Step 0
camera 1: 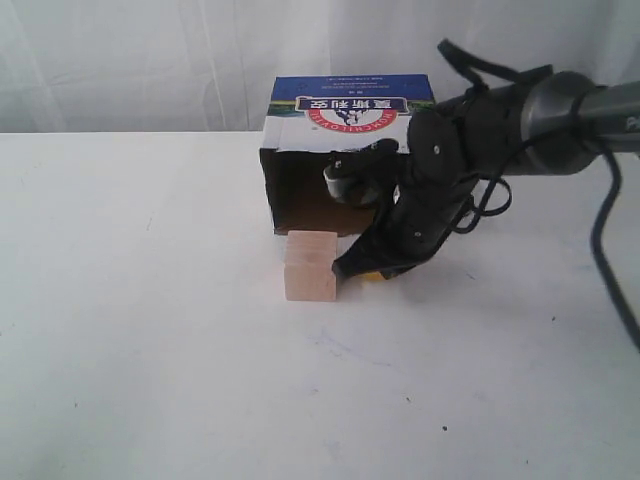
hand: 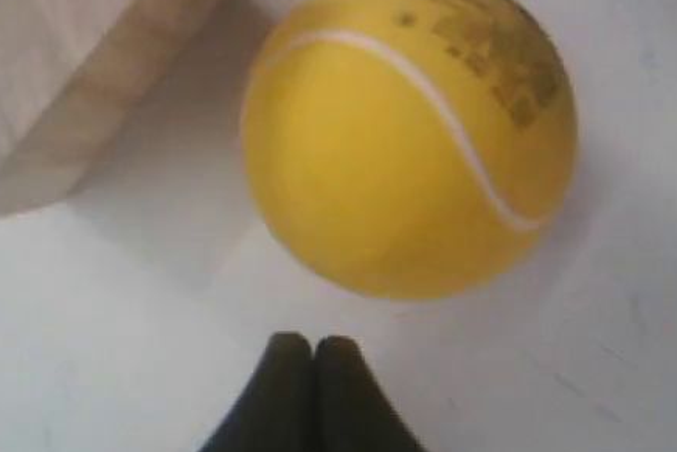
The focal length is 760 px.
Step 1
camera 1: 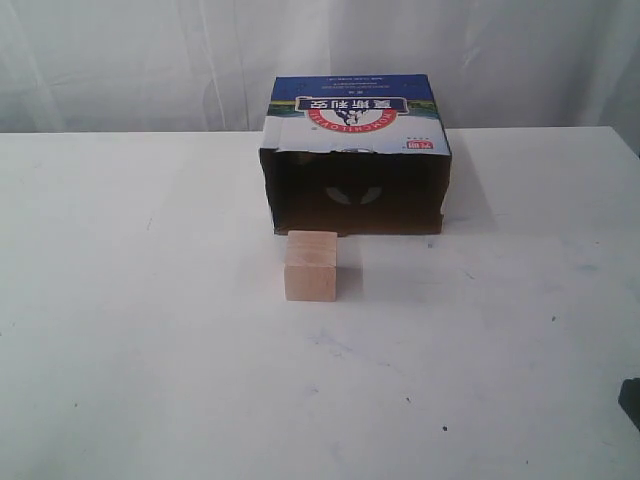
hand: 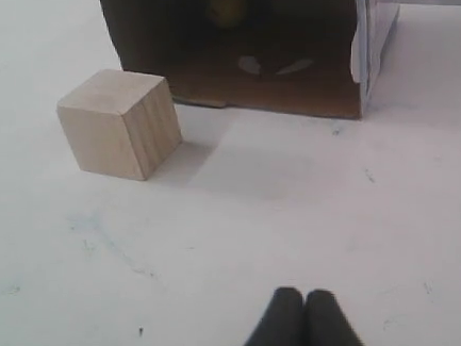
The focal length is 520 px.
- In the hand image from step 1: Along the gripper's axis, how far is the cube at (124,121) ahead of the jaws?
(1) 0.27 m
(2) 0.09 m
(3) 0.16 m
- 1
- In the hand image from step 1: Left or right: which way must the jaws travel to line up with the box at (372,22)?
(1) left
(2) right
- 2
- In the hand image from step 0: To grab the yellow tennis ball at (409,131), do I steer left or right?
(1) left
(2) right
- 2
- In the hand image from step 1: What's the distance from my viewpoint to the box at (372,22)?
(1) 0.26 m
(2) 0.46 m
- 2
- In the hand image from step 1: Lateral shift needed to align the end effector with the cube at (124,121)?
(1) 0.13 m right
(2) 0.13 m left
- 2
